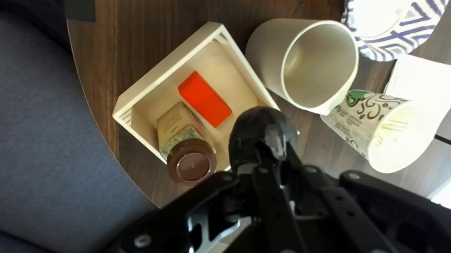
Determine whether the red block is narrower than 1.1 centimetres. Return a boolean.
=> false
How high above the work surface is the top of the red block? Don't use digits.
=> three centimetres
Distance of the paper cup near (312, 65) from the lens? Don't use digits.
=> twenty-nine centimetres
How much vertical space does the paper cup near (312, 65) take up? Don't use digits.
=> ten centimetres
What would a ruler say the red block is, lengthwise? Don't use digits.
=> six centimetres
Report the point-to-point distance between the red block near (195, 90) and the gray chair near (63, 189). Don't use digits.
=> ninety-two centimetres
